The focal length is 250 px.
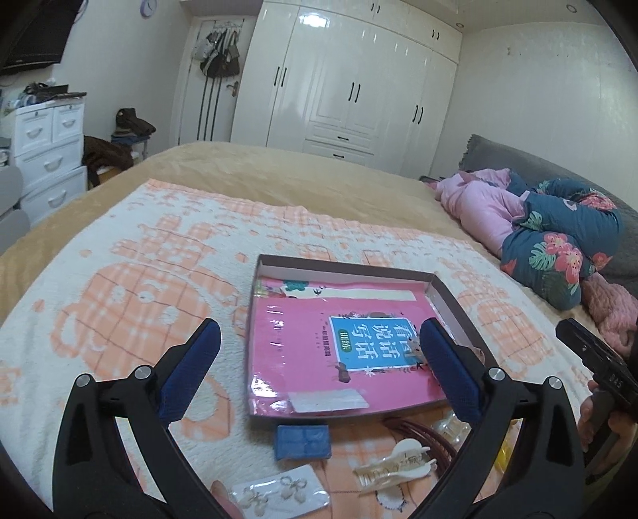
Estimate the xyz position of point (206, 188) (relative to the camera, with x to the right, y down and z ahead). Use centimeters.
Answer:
(-30.8, -18.0, 61.1)

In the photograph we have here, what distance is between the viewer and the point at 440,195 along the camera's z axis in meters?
1.34

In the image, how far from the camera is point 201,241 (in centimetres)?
38.7

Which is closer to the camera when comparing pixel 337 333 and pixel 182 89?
pixel 337 333

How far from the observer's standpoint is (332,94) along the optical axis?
7.203ft

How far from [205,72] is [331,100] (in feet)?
5.33

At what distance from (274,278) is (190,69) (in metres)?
3.37

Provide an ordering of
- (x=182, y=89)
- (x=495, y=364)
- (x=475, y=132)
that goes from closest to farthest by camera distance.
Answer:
1. (x=495, y=364)
2. (x=475, y=132)
3. (x=182, y=89)

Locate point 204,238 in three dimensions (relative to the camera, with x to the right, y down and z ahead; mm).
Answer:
(-200, -27, 399)

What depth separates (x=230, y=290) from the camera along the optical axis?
1.021ft

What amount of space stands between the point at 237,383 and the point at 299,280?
0.19 meters

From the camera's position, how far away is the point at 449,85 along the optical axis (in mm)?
2171

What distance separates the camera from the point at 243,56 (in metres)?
2.13

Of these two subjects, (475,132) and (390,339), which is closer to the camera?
(390,339)

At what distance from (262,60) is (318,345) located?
270.8 cm

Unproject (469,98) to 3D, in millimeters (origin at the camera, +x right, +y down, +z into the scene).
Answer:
(1688, -1749, 1954)

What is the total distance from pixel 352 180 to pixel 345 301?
892 millimetres

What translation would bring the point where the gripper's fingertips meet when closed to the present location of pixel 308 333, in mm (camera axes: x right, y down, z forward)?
(-12, 60, 151)

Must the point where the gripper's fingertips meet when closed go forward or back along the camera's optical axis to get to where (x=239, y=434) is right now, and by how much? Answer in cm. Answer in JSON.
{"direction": "forward", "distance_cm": 2.9}

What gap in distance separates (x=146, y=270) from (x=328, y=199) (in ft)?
1.88

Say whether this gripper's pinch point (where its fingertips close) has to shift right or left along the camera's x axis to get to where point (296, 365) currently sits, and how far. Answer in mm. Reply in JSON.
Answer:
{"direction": "left", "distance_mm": 23}

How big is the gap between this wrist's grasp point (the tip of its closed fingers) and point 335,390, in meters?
0.14

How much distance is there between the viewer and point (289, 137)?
2.39 meters

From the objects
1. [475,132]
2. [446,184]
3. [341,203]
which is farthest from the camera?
[475,132]

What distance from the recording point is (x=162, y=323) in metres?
0.23

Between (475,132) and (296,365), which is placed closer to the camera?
(296,365)

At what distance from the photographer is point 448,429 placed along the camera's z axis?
167 millimetres
